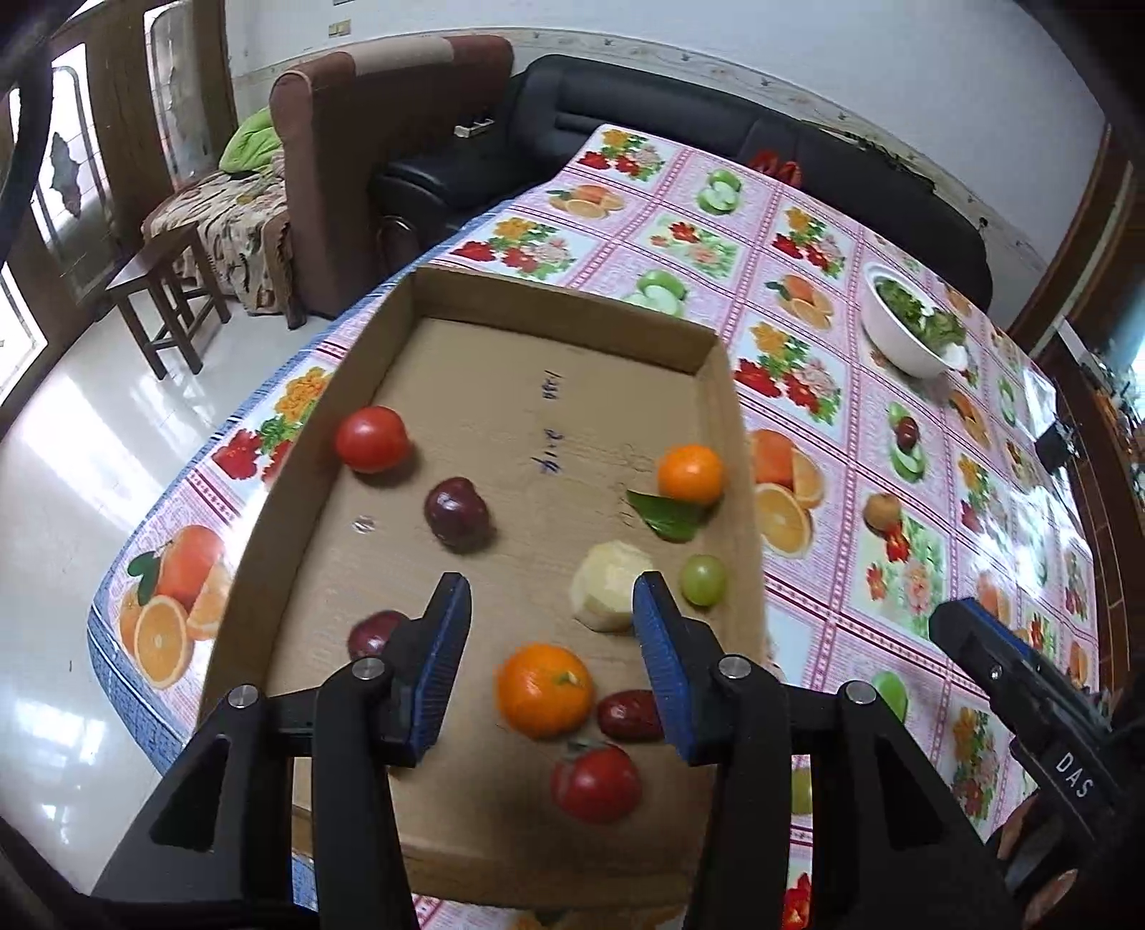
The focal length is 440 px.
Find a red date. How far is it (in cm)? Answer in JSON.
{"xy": [630, 716], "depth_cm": 15.0}
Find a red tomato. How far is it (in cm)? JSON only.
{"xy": [373, 439], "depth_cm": 19.0}
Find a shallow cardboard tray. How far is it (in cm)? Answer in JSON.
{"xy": [559, 315], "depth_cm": 26.9}
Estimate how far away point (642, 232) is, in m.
0.384
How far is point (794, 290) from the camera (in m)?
0.376
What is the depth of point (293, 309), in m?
1.310
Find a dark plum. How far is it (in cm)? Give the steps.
Pixel: (459, 512)
Edges: (434, 535), (484, 500)
Size in pixels = √((484 - 434)² + (535 - 500)²) = 61 px
True size ≈ 2.6 cm
Distance = focal length × true size / size in pixels = 440 × 2.6 / 61 = 18.8 cm
